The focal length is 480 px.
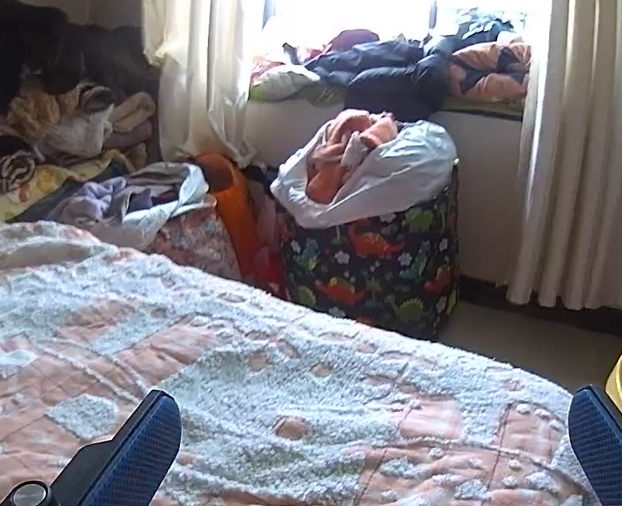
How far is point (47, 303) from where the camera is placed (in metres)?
0.479

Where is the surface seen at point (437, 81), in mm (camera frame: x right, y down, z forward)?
(388, -545, 1399)

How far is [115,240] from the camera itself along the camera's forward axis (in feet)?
4.146

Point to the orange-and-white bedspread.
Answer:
(137, 395)

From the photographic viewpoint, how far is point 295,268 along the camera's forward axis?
1.384 meters

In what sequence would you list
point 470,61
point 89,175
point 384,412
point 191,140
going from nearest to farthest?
point 384,412 → point 470,61 → point 89,175 → point 191,140

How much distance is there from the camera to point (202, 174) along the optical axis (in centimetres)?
156.8

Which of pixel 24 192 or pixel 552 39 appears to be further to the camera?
pixel 24 192

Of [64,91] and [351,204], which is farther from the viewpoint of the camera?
[64,91]

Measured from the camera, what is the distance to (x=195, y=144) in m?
1.758

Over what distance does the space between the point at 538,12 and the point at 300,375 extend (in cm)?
121.5

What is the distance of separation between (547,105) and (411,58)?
1.725ft

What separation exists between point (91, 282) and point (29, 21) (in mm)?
1390

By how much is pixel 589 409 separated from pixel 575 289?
137.6 cm

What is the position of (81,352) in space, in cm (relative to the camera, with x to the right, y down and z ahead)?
(-20.9, 8.7, 38.9)

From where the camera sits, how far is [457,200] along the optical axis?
133.7 cm

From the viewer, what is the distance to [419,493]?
0.260 metres

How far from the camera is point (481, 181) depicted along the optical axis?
4.647ft
